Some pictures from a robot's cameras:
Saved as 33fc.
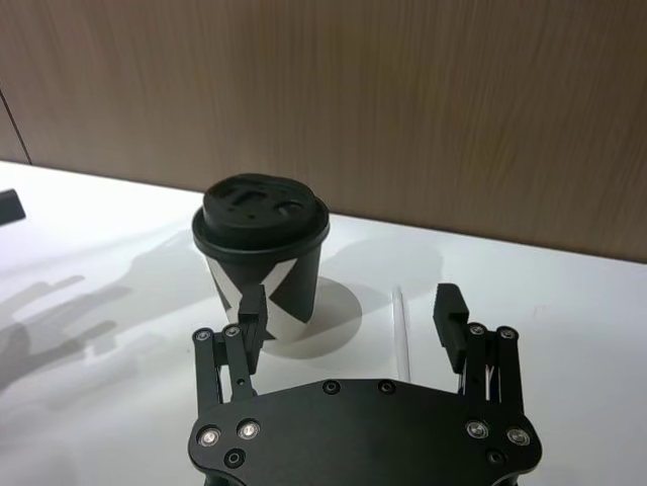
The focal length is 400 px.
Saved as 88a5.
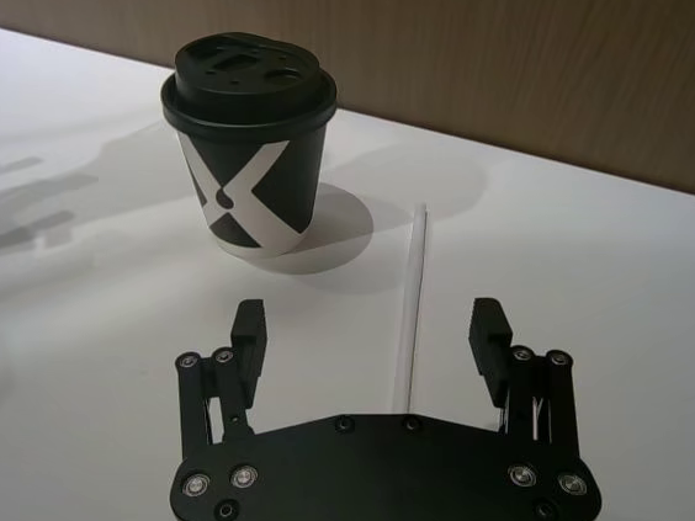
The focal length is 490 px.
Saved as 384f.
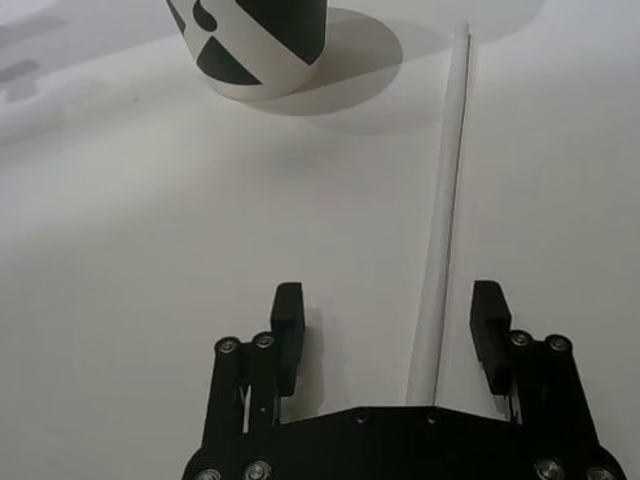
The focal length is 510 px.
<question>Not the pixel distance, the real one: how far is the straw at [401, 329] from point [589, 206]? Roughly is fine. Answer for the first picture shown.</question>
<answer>Roughly 211 mm.</answer>
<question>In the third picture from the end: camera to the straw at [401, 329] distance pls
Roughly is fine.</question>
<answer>Roughly 317 mm.</answer>
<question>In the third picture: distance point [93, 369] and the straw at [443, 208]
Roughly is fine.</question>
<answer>Roughly 145 mm.</answer>
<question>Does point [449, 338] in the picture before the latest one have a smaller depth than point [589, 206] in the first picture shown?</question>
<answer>Yes.</answer>
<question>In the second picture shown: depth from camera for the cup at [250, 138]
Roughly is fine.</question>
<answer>Roughly 225 mm.</answer>
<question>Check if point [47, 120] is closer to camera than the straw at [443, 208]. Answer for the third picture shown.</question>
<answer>No.</answer>
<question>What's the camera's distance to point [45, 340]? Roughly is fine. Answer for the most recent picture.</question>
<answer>Roughly 189 mm.</answer>
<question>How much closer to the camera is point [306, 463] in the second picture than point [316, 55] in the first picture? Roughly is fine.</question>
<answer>259 mm.</answer>
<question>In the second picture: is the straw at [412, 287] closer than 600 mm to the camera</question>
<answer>Yes.</answer>
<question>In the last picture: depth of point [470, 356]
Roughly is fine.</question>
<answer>Roughly 174 mm.</answer>
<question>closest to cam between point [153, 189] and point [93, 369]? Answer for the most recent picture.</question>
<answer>Point [93, 369].</answer>
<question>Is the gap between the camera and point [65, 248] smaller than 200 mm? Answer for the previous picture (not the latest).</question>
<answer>No.</answer>
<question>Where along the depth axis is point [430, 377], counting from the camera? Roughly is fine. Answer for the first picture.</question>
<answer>Roughly 283 mm.</answer>
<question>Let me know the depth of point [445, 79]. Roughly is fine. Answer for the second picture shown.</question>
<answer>Roughly 380 mm.</answer>
